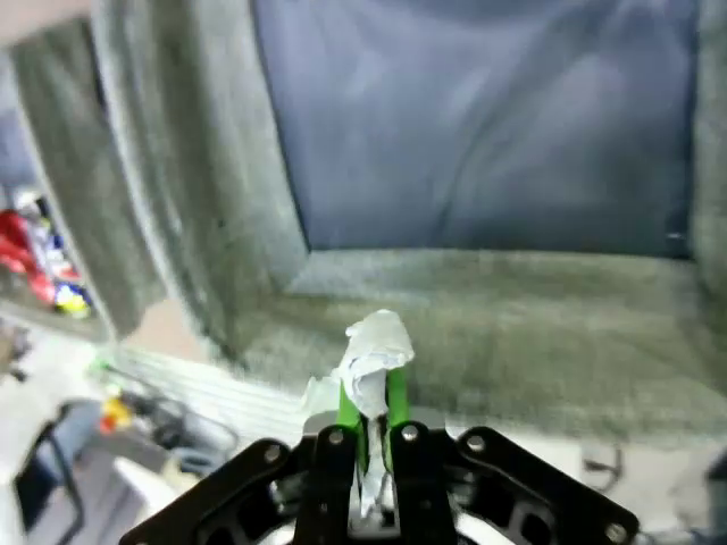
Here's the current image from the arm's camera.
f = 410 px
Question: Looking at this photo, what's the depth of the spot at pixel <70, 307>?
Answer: 28.9 cm

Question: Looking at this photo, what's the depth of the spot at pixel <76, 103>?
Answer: 18.8 cm

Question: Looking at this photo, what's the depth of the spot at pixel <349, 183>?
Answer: 21.0 cm

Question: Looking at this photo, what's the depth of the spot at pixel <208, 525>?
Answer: 7.9 cm

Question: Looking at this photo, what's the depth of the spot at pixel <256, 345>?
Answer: 21.4 cm

